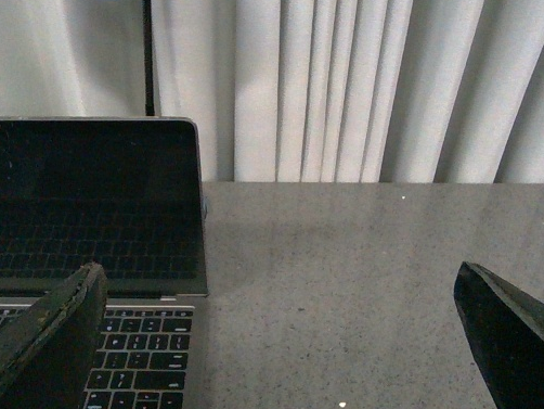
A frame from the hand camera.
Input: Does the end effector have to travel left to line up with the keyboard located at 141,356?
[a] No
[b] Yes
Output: b
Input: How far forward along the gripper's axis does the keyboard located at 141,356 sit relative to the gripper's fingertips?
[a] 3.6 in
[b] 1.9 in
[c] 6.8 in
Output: c
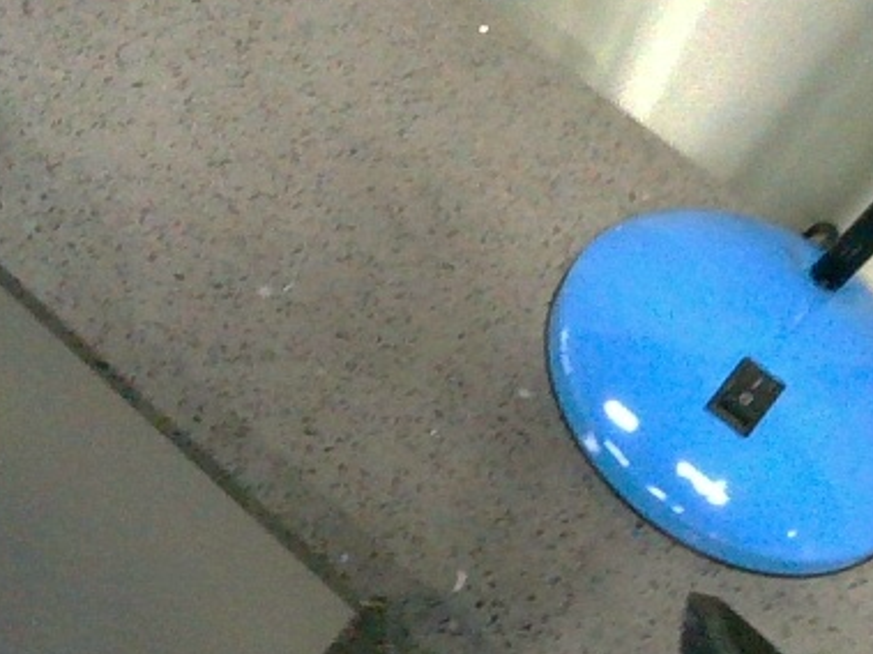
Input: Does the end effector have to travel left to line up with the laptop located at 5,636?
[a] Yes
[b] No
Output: a
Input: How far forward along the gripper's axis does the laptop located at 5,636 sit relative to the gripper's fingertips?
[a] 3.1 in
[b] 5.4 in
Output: a
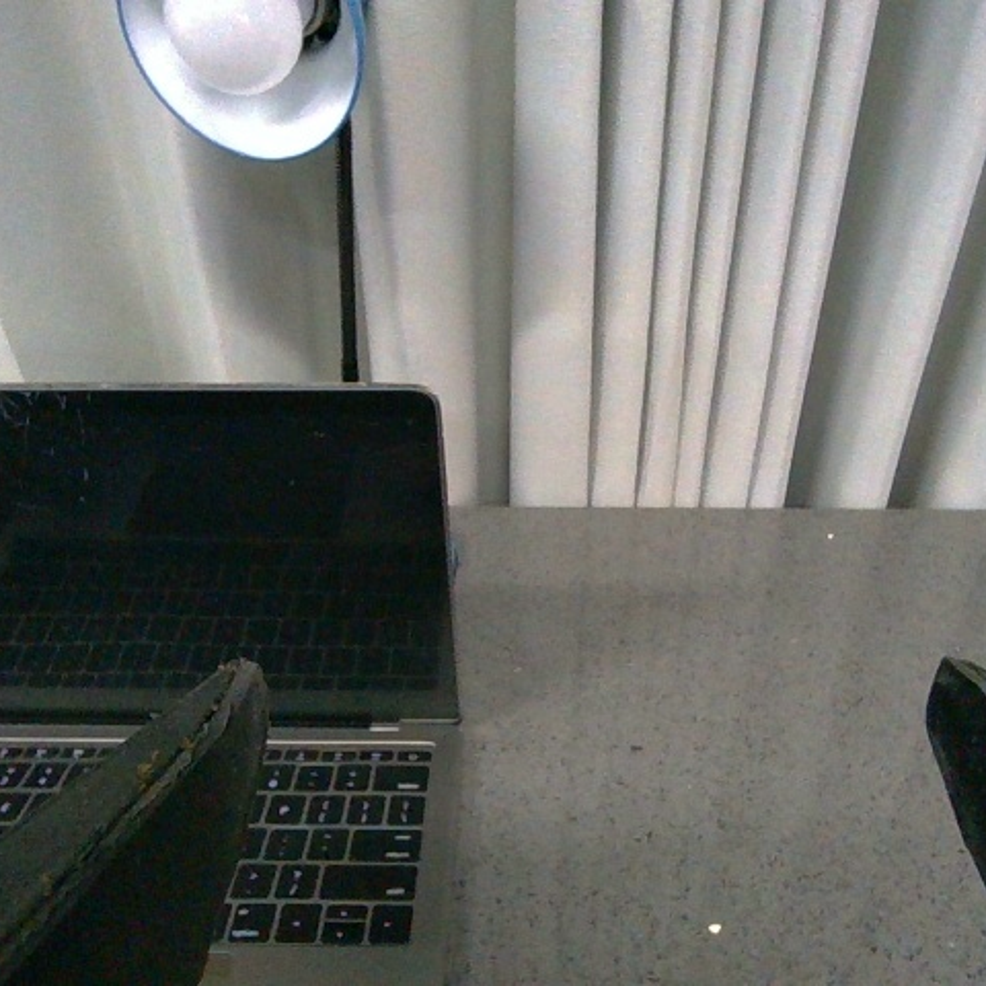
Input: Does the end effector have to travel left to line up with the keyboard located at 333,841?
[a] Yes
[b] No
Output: a
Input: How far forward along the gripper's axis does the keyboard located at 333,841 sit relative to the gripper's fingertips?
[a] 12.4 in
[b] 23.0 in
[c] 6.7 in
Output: c
